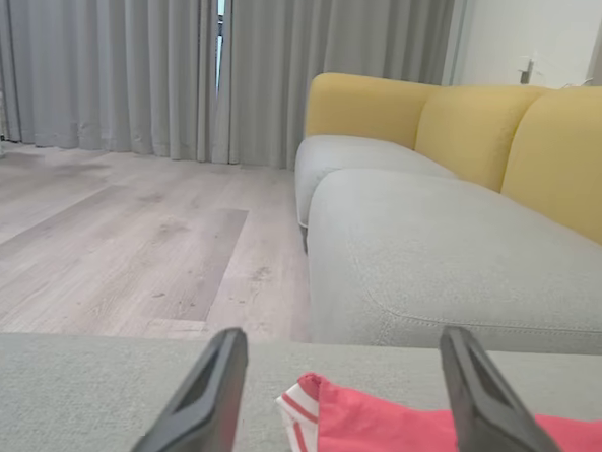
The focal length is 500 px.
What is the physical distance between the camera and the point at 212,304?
134.7 centimetres

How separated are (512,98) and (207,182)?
71.07 inches

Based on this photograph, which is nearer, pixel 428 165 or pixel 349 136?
pixel 428 165

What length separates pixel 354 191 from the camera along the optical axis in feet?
3.976

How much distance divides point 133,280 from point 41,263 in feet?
0.978

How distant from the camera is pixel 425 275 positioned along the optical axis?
2.142 ft

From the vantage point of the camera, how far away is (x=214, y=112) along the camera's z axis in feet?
11.967

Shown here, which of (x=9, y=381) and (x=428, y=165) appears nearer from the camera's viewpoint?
(x=9, y=381)

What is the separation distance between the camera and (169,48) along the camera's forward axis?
138.53 inches

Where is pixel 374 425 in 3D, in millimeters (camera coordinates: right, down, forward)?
(36, 98, 233)

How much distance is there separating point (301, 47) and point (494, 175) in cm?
223.3

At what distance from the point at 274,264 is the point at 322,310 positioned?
0.868 m

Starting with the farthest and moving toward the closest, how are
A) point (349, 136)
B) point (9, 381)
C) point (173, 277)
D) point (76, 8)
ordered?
point (76, 8), point (349, 136), point (173, 277), point (9, 381)

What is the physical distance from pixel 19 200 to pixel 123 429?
2224mm

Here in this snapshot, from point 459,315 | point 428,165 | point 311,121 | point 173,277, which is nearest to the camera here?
point 459,315

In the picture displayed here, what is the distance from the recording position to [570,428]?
252 mm

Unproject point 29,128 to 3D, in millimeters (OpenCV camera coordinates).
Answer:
(-1841, -651, 3633)

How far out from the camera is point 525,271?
2.222ft

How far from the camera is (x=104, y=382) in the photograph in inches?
13.03

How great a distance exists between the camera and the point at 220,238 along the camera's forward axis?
6.326ft

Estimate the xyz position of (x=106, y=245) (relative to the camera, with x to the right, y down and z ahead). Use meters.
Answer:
(-0.657, 0.069, 1.739)

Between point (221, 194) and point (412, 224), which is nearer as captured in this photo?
point (412, 224)

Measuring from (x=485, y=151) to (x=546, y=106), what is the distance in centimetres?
31.1
